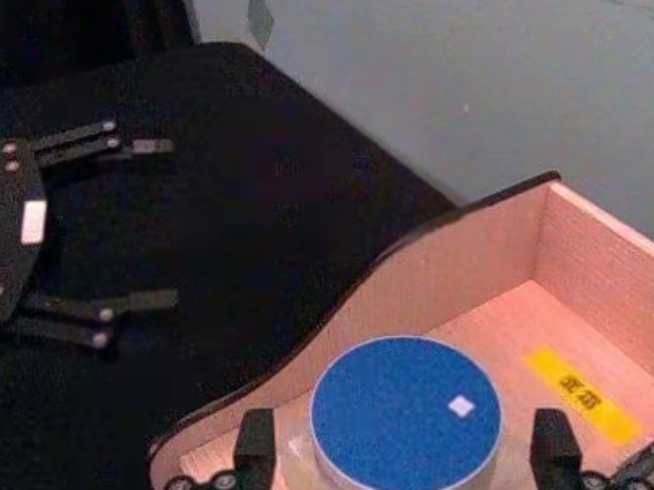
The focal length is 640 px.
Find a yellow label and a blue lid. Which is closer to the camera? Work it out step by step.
Yellow label: pixel (607, 417), depth ≈ 23.7 cm
Blue lid: pixel (404, 412), depth ≈ 15.7 cm
Comparison: 15.7 < 23.7
Closer to the camera: blue lid
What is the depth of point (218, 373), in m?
0.362
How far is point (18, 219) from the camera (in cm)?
25.6
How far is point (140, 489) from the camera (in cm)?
30.7
